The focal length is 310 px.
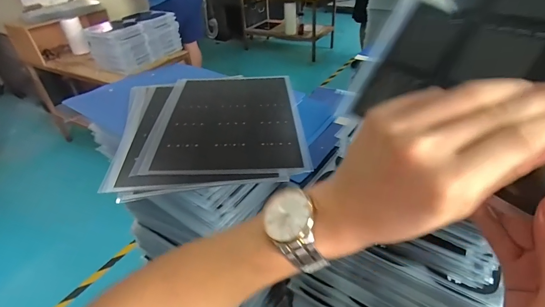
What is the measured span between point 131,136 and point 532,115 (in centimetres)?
40.5

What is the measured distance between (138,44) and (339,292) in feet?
4.909

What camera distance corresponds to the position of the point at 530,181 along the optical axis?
0.189m

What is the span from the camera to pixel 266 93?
510 millimetres

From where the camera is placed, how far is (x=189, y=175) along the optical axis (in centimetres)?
34.8

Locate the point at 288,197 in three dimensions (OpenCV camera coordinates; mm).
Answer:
(12, 33, 232)

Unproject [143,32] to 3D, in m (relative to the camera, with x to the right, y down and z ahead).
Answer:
(-0.650, -0.605, 1.540)

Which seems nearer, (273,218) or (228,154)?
(273,218)

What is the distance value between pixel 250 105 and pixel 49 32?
1.941 m

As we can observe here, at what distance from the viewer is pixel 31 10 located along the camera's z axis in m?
1.737

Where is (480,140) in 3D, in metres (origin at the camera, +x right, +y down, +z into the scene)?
(0.108, -0.007, 0.160)

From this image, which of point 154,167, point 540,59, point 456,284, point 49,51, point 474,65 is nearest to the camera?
point 540,59

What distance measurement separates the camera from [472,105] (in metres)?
0.172

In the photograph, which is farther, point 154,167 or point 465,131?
point 154,167

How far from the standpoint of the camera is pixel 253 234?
228 mm

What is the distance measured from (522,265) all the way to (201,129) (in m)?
0.356

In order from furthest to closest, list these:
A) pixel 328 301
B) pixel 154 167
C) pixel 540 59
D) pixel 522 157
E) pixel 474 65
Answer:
1. pixel 328 301
2. pixel 154 167
3. pixel 474 65
4. pixel 540 59
5. pixel 522 157

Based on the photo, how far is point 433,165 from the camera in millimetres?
155

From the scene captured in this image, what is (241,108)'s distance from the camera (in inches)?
18.36

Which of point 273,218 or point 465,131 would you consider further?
point 273,218

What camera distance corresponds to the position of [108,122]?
0.544 meters

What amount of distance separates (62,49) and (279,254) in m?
2.248

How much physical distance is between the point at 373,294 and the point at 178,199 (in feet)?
1.161
